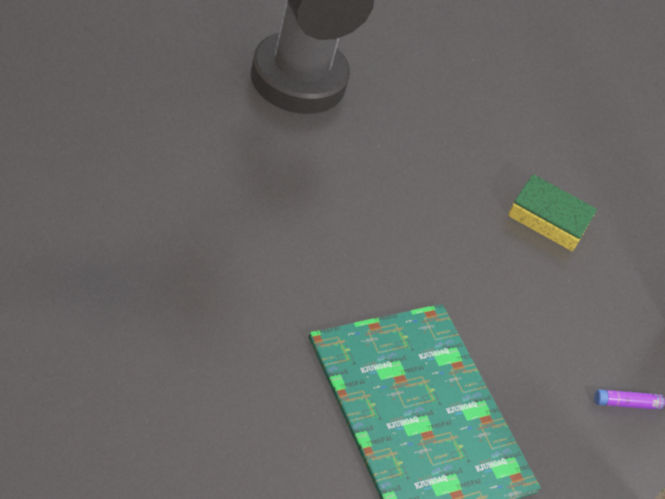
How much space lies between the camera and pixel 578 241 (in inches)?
56.02

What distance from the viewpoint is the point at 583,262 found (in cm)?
143.1

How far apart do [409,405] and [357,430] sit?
0.068 m

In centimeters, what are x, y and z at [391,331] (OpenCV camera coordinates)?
(6.6, 9.1, 129.0)

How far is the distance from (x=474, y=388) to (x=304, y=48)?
477 millimetres

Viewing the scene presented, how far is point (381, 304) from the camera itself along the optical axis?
132.3 cm

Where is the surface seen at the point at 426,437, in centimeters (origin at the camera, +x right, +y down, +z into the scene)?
(9.8, 19.5, 121.2)

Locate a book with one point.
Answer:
(421, 409)

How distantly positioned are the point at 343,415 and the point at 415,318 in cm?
15.6

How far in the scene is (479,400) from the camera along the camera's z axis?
4.119 ft

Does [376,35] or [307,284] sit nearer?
[307,284]

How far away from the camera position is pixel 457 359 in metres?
1.284

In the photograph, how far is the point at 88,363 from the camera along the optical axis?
1.196 metres

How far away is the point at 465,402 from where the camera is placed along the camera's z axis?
1250 mm

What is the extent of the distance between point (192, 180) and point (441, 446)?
1.437ft

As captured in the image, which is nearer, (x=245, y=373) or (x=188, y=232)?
(x=245, y=373)

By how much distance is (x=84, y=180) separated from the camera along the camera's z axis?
135.0 centimetres

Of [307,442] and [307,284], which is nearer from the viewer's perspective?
[307,442]
